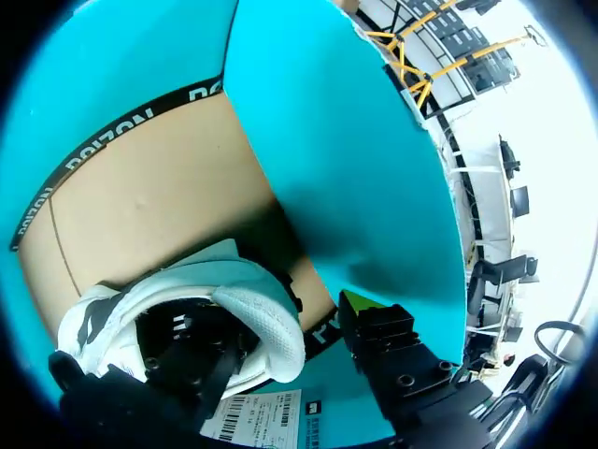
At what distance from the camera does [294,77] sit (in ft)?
0.262

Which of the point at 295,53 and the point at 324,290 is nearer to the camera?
the point at 295,53

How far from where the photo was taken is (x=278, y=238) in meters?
0.182

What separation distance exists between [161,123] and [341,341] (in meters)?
0.267

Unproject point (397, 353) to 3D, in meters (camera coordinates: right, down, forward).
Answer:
(0.035, 0.048, 0.054)

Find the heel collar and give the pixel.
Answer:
(257, 313)

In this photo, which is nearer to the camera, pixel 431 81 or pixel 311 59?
pixel 311 59

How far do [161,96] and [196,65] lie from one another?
0.139 feet

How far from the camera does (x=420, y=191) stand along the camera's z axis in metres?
0.061

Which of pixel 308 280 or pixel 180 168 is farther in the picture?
pixel 308 280

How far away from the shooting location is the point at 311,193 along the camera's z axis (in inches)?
4.99

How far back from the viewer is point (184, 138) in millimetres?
149

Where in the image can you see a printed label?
(257,415)

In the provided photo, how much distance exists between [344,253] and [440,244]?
74mm

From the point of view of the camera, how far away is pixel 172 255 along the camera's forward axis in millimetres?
143

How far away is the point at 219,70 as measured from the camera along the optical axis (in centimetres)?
13.0

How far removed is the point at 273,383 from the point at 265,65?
0.240m

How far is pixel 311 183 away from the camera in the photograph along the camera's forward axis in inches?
4.75

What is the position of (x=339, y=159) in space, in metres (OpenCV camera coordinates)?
(0.018, -0.029, 0.089)
